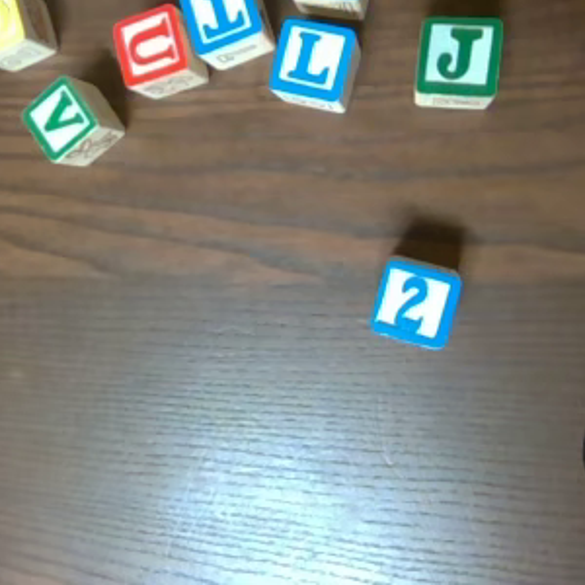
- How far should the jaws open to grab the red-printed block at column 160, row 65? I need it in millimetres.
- 32 millimetres
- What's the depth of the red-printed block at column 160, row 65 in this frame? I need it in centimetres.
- 27.3 centimetres
